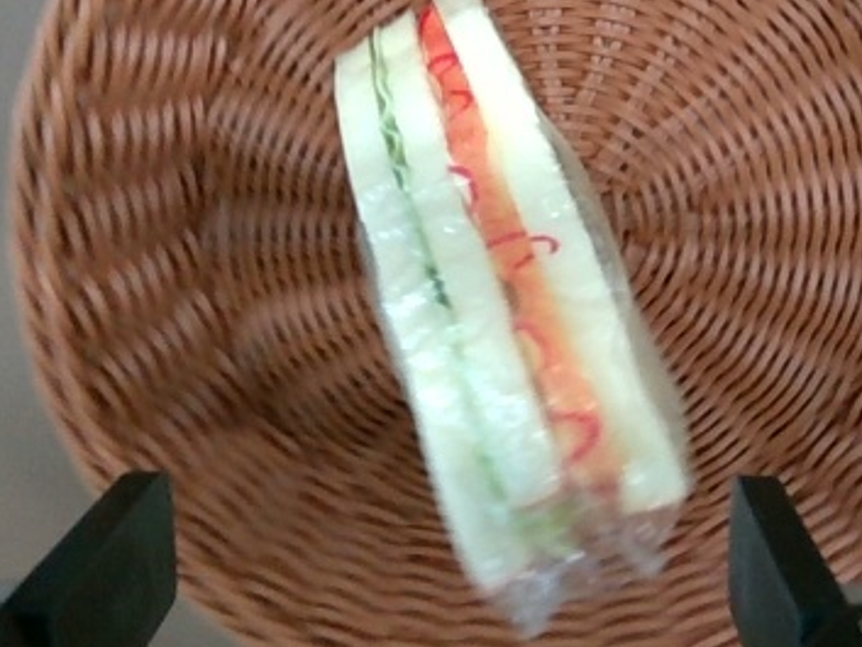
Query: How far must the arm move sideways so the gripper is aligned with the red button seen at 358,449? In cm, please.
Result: I can't spot any red button.
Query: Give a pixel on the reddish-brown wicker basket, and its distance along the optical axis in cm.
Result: 843,76, 28.3 centimeters
